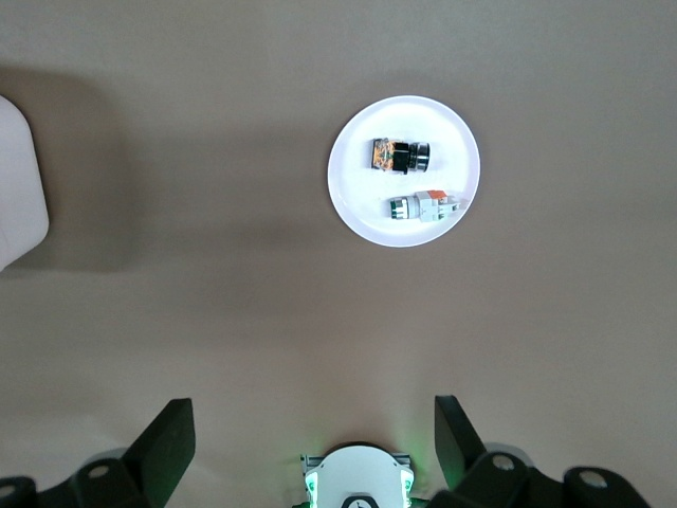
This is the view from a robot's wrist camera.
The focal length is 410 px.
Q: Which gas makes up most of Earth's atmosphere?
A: Nitrogen
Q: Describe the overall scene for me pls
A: A round white plate sits on a plain grey-brown surface with two small electrical-looking parts on it, one mostly black and one grey and white with an orange-red patch. Two dark gripper fingers and a white device with green-lit edges show along the bottom. Part of a rounded white object is at the left edge.
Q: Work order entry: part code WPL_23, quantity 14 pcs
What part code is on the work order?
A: The part code is WPL_23.
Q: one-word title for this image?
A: Components
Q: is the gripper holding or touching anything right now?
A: No, the gripper fingers look open and empty.
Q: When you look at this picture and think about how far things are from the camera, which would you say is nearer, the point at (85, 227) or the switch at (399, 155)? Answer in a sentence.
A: Comparing the point at (85, 227) with the switch at (399, 155), the nearer to the camera is the switch at (399, 155).
